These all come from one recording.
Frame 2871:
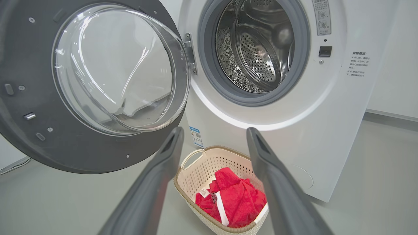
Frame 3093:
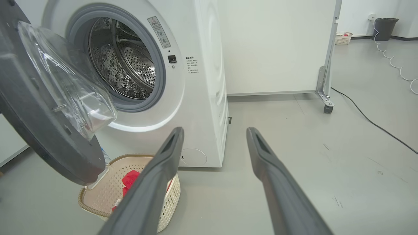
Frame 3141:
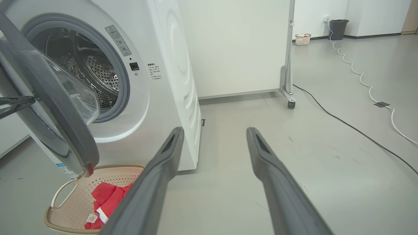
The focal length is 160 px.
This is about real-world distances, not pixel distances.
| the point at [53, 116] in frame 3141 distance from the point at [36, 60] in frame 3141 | 92 millimeters |
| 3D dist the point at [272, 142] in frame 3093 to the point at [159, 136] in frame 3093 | 539 millimeters |
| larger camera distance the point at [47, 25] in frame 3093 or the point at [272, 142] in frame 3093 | the point at [272, 142] in frame 3093 |
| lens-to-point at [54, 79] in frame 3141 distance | 262 millimeters |
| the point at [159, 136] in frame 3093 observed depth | 618 millimeters |
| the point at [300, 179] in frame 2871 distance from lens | 510 millimeters |
